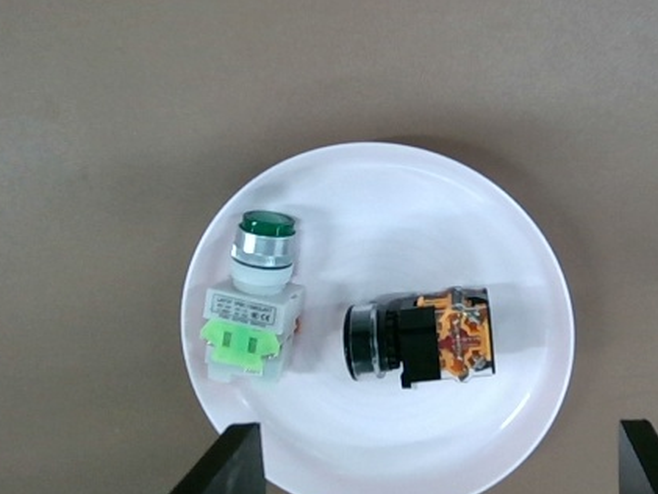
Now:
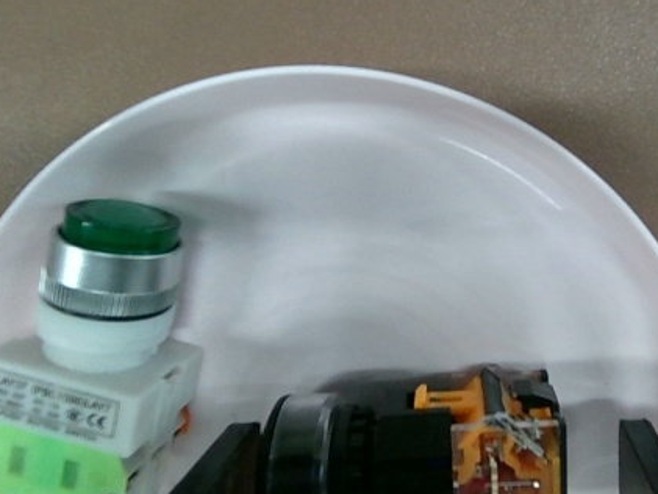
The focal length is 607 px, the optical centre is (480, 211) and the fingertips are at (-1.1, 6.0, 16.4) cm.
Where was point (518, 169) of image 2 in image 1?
[465, 186]
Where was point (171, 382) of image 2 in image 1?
[294, 300]
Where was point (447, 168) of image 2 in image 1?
[429, 187]
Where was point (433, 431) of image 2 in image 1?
[426, 315]
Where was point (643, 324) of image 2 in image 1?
[533, 265]
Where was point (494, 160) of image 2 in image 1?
[453, 181]
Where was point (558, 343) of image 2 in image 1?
[491, 273]
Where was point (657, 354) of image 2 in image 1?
[541, 280]
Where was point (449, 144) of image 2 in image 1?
[429, 175]
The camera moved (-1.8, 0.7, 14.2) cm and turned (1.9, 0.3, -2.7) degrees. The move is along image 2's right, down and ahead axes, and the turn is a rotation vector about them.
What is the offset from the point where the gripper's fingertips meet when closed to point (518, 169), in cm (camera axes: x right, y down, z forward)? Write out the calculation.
Match in image 1: (465, 186)
Lens distortion: small
Corrected for the turn = (465, 186) rotated by (-1.9, -0.3, 2.7) degrees = (463, 205)
Disparity in x = 463 - 518 = -55 px
Pixels from centre = 463 - 480 = -17 px
Depth = (focal length * move right - pixels from centre * move ahead) / disparity = (607 * (-1.8) - (-17) * 14.2) / (-55) = (-1092.6 - (-241.4)) / (-55) = -851.2 / (-55) = 15.5 cm
Right of the camera = (x - centre x) * depth / focal length = (518 - 480) * 15.5 / 607 = 1.0 cm
Down from the camera = (y - centre y) * depth / focal length = (169 - 211) * 15.5 / 607 = -1.1 cm
Offset = (right, down, depth) - fingertips = (1.0, -1.1, 15.5) - (-1.1, 6.0, 16.4) = (2.1, -7.1, -0.9) cm
Between the fingers? no
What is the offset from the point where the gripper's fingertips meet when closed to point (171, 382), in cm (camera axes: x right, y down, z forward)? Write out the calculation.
Match in image 1: (294, 300)
Lens distortion: small
Corrected for the turn = (294, 300) rotated by (-1.9, -0.3, 2.7) degrees = (285, 312)
Disparity in x = 285 - 171 = 114 px
Pixels from centre = 285 - 480 = -195 px
Depth = (focal length * move right - pixels from centre * move ahead) / disparity = (607 * (-1.8) - (-195) * 14.2) / 114 = (-1092.6 - (-2769)) / 114 = 1676.4 / 114 = 14.7 cm
Right of the camera = (x - centre x) * depth / focal length = (171 - 480) * 14.7 / 607 = -7.5 cm
Down from the camera = (y - centre y) * depth / focal length = (382 - 211) * 14.7 / 607 = 4.1 cm
Offset = (right, down, depth) - fingertips = (-7.5, 4.1, 14.7) - (-1.1, 6.0, 16.4) = (-6.4, -1.9, -1.7) cm
Between the fingers? no
